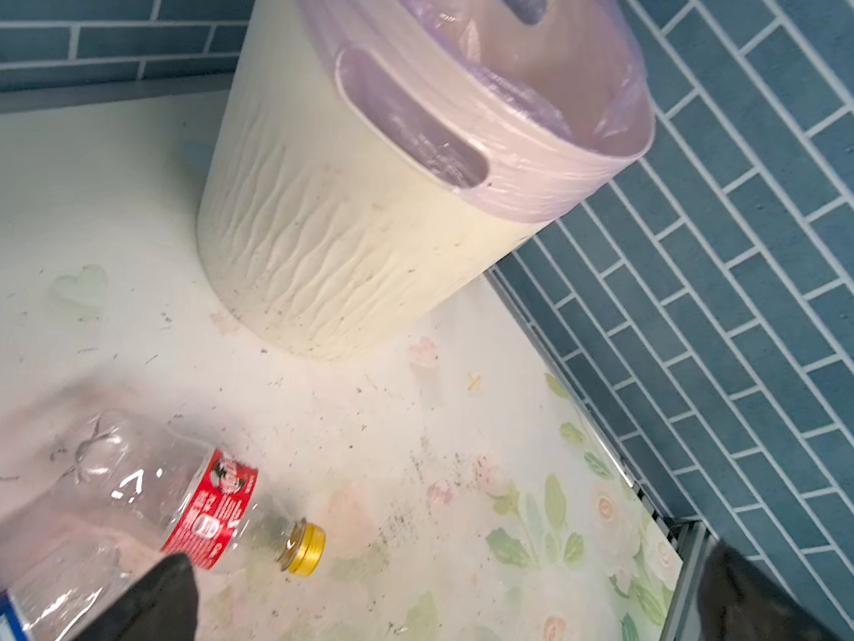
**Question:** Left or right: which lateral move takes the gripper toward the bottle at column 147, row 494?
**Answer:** Left

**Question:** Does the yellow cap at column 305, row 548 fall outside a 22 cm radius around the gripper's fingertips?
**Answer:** Yes

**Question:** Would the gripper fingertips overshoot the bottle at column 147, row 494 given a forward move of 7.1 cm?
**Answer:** No

